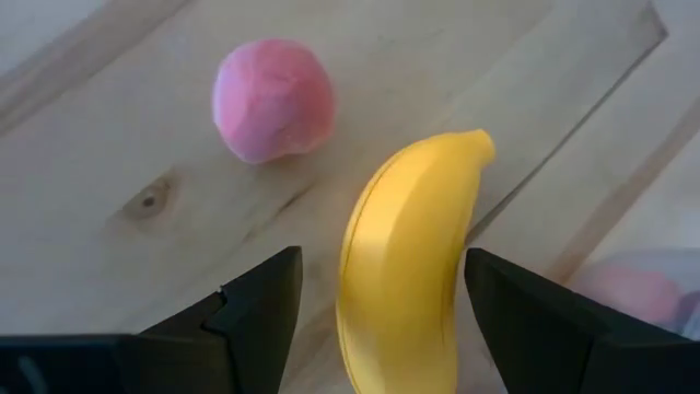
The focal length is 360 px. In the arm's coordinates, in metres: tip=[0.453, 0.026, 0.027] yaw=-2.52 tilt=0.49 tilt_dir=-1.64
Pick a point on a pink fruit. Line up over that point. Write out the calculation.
Pink fruit: pixel (273, 92)
Spot straight below the gripper: (385, 262)
Error right in the picture ≈ -0.035 m
Error up in the picture ≈ 0.046 m
Picture right, in the arm's axes = (cos(yaw), sin(yaw)) = (cos(-2.52), sin(-2.52)) = (-0.813, -0.582)
Picture up, in the arm's axes = (-sin(yaw), cos(yaw)) = (0.582, -0.813)
Move = error right * picture right + error up * picture up = -0.035 * (-0.813, -0.582) + 0.046 * (0.582, -0.813) = (0.055, -0.017) m
Target = tip + move = (0.453, 0.026) + (0.055, -0.017) = (0.508, 0.009) m
Distance to move = sqrt(0.055^2 + (-0.017)^2) = 0.058 m
Already lined up (within 0.02 m)? 0.058 >= 0.02, so no
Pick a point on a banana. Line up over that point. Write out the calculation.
Banana: pixel (411, 215)
Spot straight below the gripper: (385, 262)
Error right in the picture ≈ 0.002 m
Error up in the picture ≈ 0.015 m
Picture right, in the arm's axes = (cos(yaw), sin(yaw)) = (cos(-2.52), sin(-2.52)) = (-0.813, -0.582)
Picture up, in the arm's axes = (-sin(yaw), cos(yaw)) = (0.582, -0.813)
Move = error right * picture right + error up * picture up = 0.002 * (-0.813, -0.582) + 0.015 * (0.582, -0.813) = (0.007, -0.013) m
Target = tip + move = (0.453, 0.026) + (0.007, -0.013) = (0.460, 0.013) m
Distance to move = sqrt(0.007^2 + (-0.013)^2) = 0.015 m
Already lined up (within 0.02 m)? 0.015 < 0.02, so yes
